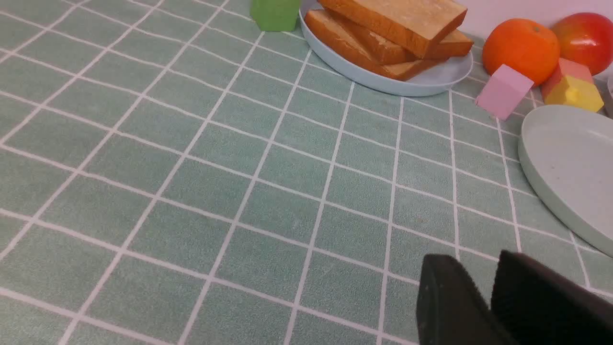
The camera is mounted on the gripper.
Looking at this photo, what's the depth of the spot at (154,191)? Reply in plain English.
The distance from the camera to the spot at (154,191) is 9.8 inches.
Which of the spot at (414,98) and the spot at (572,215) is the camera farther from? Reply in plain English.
For the spot at (414,98) versus the spot at (572,215), the deeper object is the spot at (414,98).
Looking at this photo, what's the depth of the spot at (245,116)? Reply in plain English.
The estimated depth of the spot at (245,116) from the camera is 12.6 inches.
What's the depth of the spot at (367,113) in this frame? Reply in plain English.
The photo places the spot at (367,113) at a depth of 14.4 inches.
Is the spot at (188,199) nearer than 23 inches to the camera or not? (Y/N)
Y.
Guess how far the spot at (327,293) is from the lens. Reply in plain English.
Measured from the camera, the spot at (327,293) is 9.3 inches away.
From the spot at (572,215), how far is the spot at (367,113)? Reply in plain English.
The spot at (572,215) and the spot at (367,113) sit about 6.8 inches from each other.
